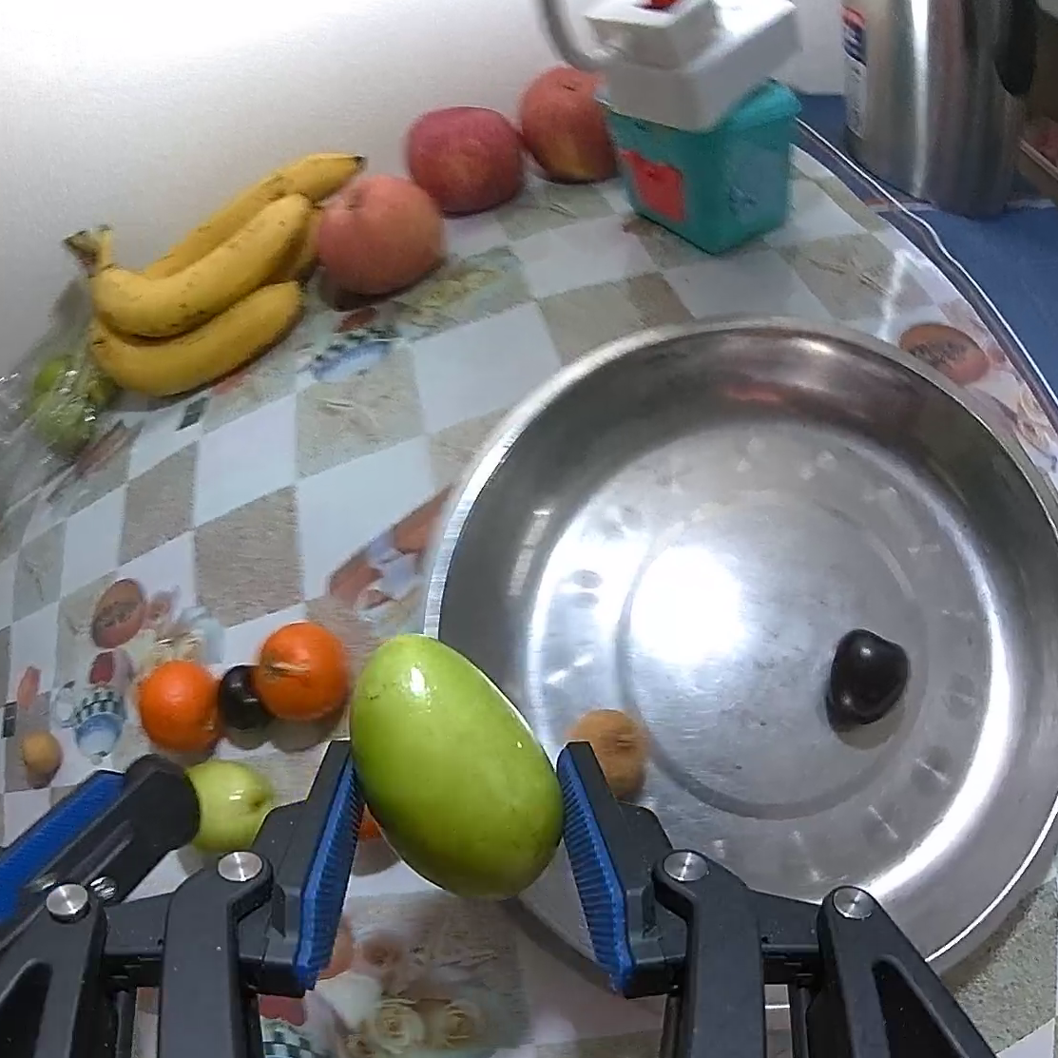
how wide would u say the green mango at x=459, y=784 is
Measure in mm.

Looks like 34mm.

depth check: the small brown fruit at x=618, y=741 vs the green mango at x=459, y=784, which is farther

The small brown fruit is the more distant one.

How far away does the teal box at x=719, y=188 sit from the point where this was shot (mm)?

The camera is 199mm from the teal box at x=719, y=188.

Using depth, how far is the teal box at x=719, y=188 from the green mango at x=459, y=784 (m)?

Roughly 0.276m.

